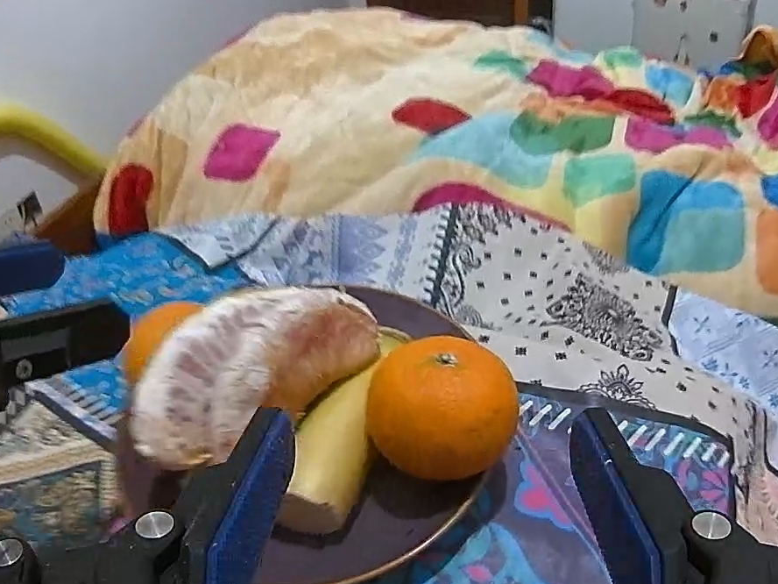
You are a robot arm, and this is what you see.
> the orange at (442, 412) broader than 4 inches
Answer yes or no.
No
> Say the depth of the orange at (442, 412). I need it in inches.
Roughly 7.9 inches
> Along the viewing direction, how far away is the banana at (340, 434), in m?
Roughly 0.220 meters
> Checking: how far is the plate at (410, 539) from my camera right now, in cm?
Roughly 19.8 centimeters
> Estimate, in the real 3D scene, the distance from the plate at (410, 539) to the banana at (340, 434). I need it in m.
Roughly 0.053 meters
